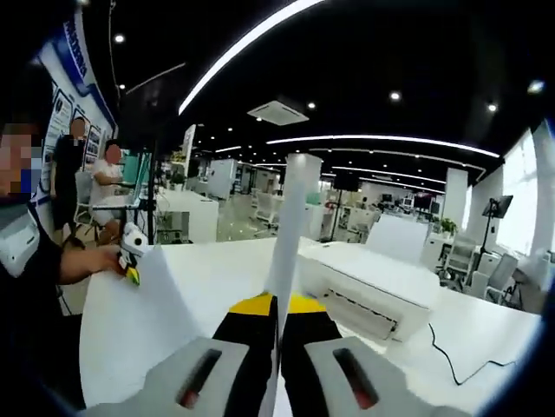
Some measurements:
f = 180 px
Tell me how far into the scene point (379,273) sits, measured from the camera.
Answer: 39.4 centimeters
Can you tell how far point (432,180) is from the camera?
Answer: 410.3 centimeters
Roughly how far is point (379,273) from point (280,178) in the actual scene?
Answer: 535.7 centimeters
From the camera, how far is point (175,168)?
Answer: 311.0 centimeters
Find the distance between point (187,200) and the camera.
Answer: 210.1 centimeters
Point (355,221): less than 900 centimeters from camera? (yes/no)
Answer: Yes
